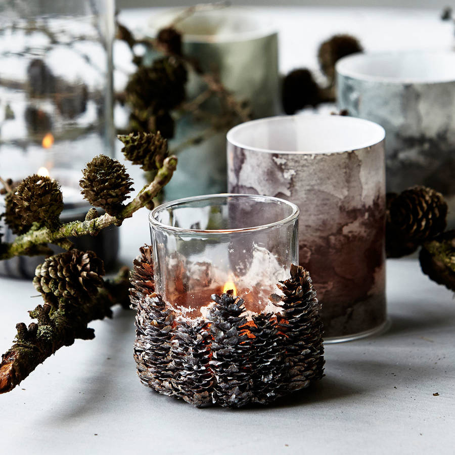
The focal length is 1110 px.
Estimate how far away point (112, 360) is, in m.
0.588
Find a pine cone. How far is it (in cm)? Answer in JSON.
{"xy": [301, 330], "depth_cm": 52.8}
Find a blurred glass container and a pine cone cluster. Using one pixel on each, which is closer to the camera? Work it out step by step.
Blurred glass container: at (236, 71), depth ≈ 79.7 cm
Pine cone cluster: at (227, 344), depth ≈ 51.3 cm
Depths: 51.3 < 79.7
Closer to the camera: pine cone cluster
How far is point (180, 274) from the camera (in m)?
0.533
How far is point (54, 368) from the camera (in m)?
0.578
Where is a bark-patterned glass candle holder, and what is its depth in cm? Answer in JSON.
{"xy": [324, 206], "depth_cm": 58.6}
